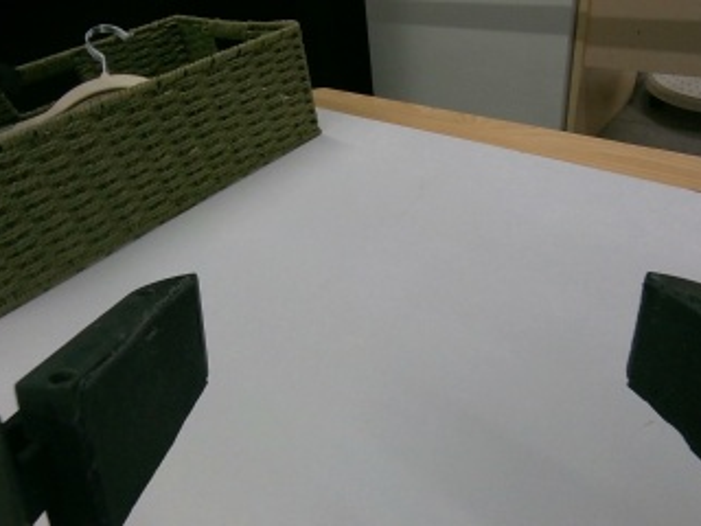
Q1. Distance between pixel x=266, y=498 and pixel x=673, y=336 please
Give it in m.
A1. Roughly 0.209 m

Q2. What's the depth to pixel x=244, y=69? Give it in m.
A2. Roughly 0.463 m

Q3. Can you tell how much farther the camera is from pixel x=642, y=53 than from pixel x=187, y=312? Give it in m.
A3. Roughly 1.146 m

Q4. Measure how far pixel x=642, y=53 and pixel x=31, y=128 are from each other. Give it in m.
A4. Roughly 1.423 m

